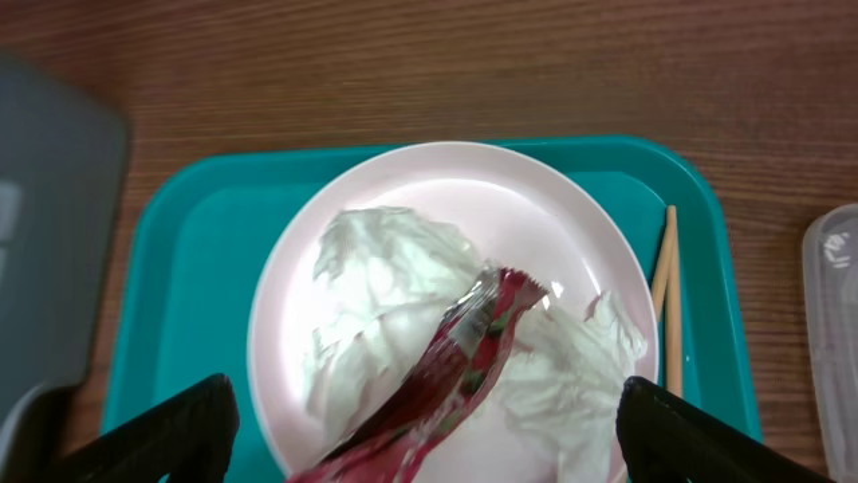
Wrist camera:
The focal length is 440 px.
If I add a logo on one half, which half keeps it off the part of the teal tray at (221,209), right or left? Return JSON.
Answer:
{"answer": "right"}
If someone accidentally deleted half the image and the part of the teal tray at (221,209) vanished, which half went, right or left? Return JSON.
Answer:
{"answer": "left"}
